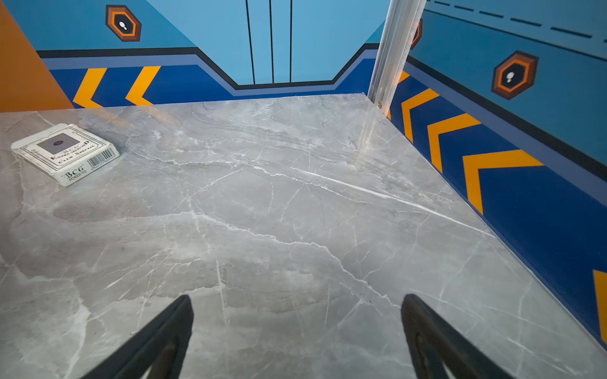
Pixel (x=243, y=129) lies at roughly 14 in from the camera.
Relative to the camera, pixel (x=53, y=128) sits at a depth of 12 in.
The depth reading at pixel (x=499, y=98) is 10 in.
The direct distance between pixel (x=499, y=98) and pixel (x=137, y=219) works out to 17 in.
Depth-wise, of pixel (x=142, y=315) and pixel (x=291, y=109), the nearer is pixel (x=142, y=315).
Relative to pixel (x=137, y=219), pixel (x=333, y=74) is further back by 9 in.
